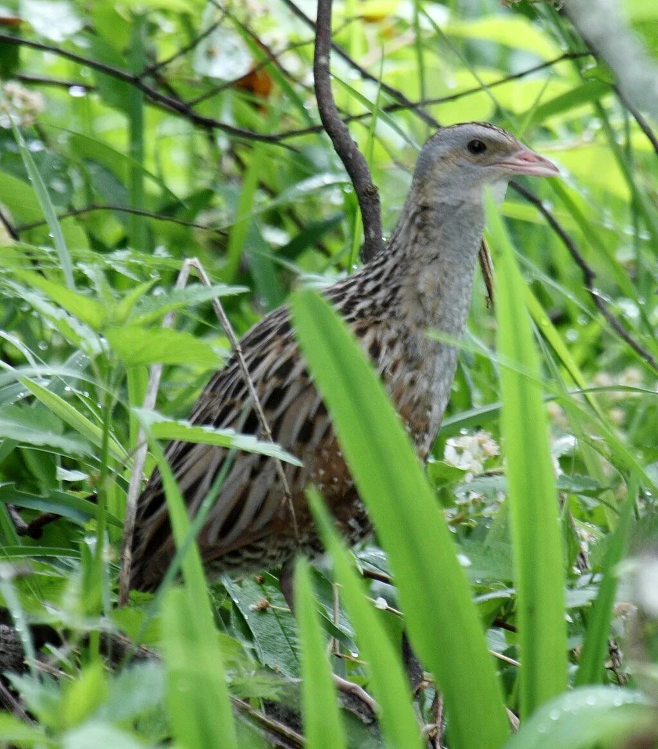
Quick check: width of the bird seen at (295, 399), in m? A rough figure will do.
About 0.09m, judging by the image.
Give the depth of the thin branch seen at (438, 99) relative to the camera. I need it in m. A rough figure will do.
Roughly 0.85m.
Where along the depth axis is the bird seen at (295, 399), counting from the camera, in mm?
Maybe 686mm.
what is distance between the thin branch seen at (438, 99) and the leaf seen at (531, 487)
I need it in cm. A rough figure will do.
Somewhere around 37cm.
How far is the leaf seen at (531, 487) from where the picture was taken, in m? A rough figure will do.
I'd estimate 0.53m.
